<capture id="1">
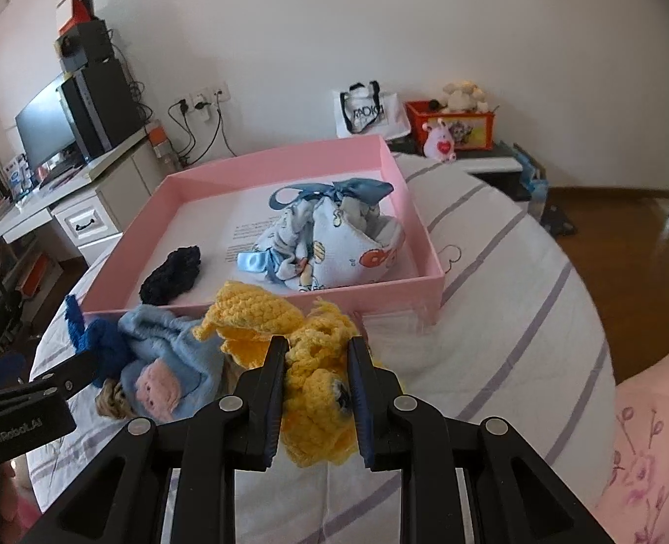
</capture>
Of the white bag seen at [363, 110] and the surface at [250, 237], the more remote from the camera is the white bag seen at [363, 110].
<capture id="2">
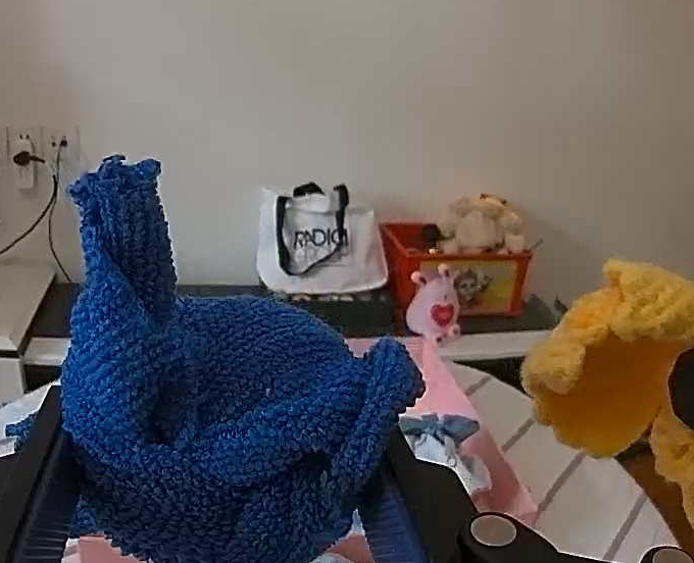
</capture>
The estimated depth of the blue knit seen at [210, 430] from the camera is 0.104 m.
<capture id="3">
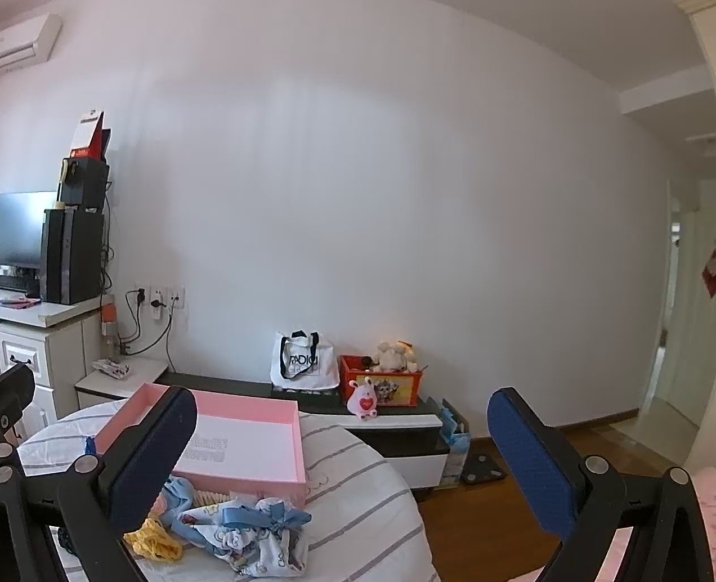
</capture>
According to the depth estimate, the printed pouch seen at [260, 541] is 0.254 m from the camera.
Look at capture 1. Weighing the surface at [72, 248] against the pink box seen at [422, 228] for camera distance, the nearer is the pink box seen at [422, 228].
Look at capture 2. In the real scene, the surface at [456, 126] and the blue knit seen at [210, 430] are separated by 1.795 m, point to point.
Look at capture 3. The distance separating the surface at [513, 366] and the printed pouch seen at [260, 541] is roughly 1.880 m.
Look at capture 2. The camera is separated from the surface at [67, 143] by 1.568 m.
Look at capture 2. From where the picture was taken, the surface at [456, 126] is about 1.803 m away.
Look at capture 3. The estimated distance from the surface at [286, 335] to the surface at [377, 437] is 0.607 m.
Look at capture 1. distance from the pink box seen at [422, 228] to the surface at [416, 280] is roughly 0.052 m
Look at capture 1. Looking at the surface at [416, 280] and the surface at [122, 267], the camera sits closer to the surface at [416, 280].
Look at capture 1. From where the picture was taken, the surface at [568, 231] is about 1.264 m away.
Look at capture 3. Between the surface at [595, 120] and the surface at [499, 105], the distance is 0.894 m.
